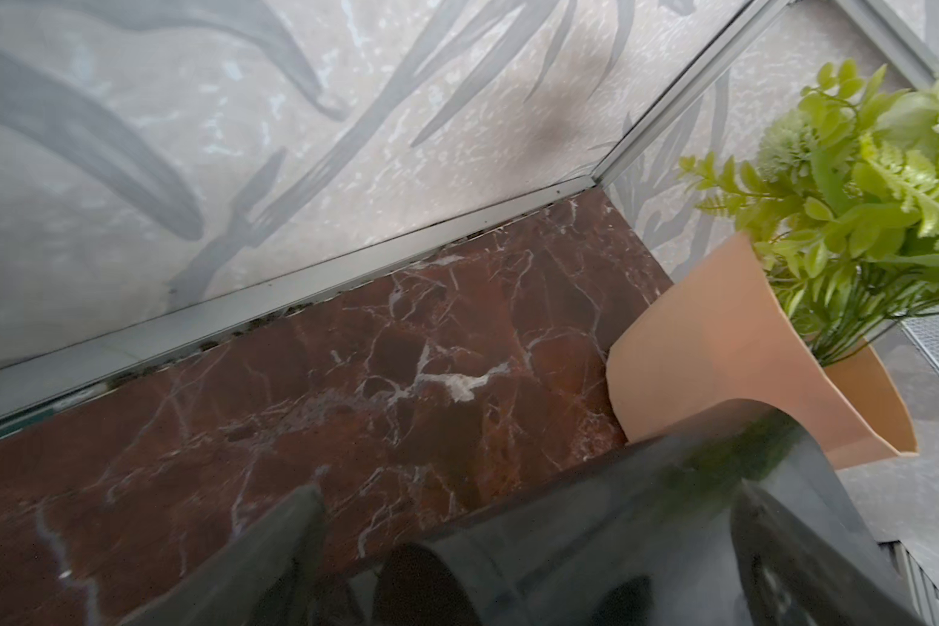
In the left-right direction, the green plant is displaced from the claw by 19.0 centimeters to the right.
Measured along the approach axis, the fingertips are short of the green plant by 15.8 centimeters.
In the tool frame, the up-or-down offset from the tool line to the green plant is 1.9 centimeters up.
